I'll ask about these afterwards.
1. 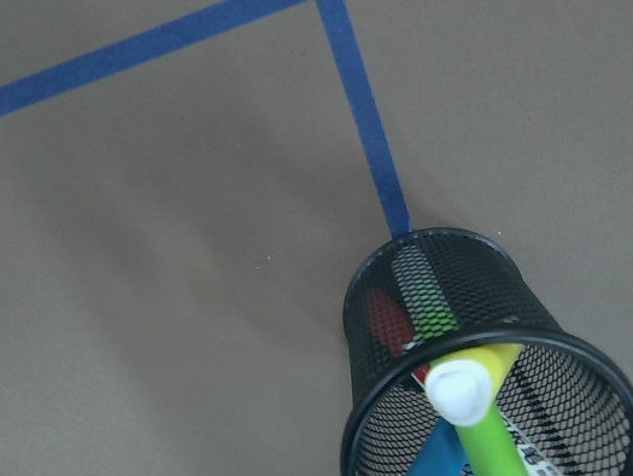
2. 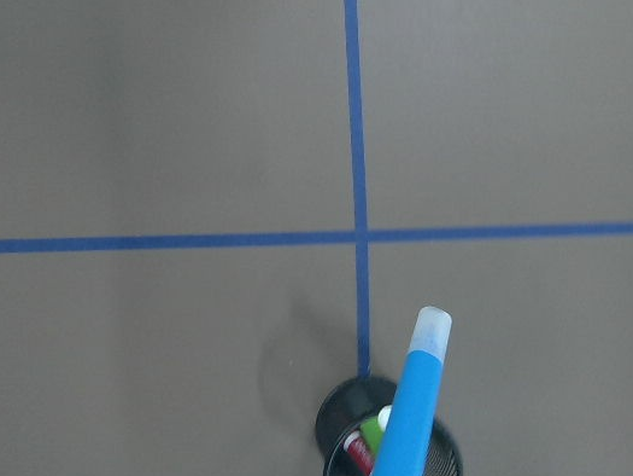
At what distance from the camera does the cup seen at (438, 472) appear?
The cup seen at (438, 472) lies at roughly 0.372 m from the camera.
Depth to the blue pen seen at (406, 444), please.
The blue pen seen at (406, 444) is at a depth of 0.180 m.
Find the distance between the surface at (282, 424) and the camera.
The camera sees the surface at (282, 424) at a depth of 0.440 m.
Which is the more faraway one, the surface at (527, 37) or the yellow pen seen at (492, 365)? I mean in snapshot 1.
Of the surface at (527, 37) and the yellow pen seen at (492, 365), the one with the larger depth is the surface at (527, 37).
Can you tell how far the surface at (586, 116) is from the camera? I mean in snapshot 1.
From the lens, the surface at (586, 116) is about 0.221 m away.
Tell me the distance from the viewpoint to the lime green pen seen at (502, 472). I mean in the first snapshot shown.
The lime green pen seen at (502, 472) has a depth from the camera of 0.149 m.
